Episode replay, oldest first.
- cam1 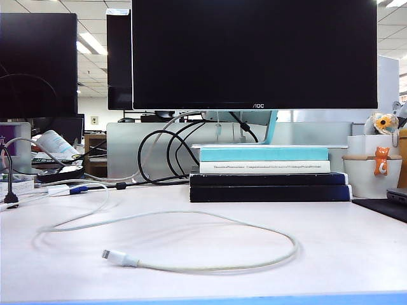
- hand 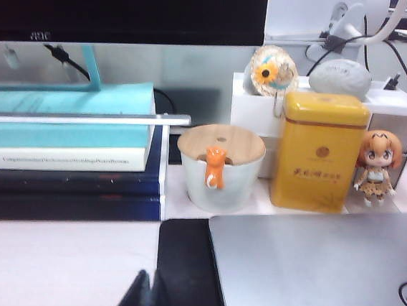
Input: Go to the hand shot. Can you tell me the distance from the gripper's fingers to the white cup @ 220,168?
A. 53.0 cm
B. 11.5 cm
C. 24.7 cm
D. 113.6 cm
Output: C
